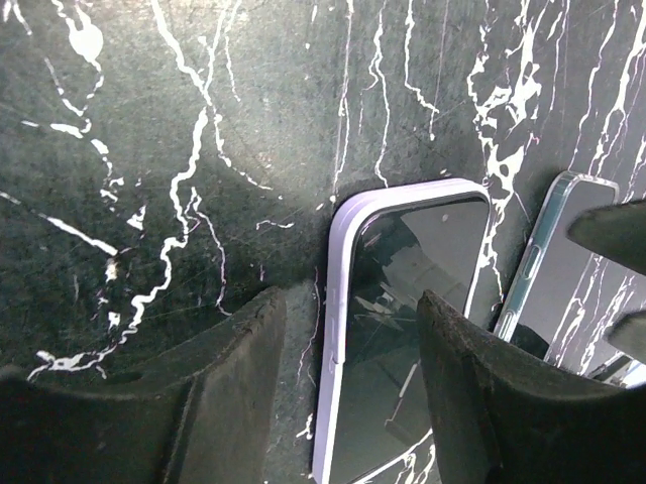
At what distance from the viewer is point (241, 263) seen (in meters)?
0.14

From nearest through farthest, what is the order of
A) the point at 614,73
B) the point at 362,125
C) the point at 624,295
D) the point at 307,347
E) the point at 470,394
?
the point at 470,394 < the point at 362,125 < the point at 307,347 < the point at 614,73 < the point at 624,295

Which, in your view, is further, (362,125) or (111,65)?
(362,125)

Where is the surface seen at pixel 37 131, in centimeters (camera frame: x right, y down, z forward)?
(-6.0, -2.3, 9.7)

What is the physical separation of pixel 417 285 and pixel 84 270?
0.383 feet

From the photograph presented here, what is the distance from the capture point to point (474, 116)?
0.17 m

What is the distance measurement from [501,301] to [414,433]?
0.09 meters

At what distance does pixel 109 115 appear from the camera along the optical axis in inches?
4.04

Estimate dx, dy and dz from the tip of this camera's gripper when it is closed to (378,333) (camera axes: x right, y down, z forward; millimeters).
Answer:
(13, 18, 26)

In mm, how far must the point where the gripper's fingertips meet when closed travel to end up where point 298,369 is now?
43

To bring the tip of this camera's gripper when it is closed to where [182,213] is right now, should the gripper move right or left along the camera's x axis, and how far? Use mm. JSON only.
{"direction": "left", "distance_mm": 47}

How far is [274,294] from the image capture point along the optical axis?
139 millimetres

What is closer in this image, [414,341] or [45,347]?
[45,347]

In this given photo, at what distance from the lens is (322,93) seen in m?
0.13

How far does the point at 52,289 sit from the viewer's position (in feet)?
0.36

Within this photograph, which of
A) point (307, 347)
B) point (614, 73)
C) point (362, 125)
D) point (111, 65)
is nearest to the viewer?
point (111, 65)

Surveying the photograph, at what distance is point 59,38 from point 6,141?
2.4 cm

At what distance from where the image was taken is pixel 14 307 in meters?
0.11

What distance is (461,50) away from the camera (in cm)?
15.4

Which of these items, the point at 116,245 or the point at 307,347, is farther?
the point at 307,347

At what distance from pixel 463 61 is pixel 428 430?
0.19m

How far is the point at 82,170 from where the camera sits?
104 mm

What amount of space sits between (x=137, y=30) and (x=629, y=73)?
0.824ft

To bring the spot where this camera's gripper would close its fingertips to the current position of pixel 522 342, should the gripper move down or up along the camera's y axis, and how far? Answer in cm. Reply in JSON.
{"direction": "down", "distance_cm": 4.4}

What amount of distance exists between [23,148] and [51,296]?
0.120ft

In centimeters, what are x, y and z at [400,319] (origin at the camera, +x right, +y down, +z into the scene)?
(3.2, 3.2, 17.8)

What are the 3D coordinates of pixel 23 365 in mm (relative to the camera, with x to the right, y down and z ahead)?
(-75, 31, 114)
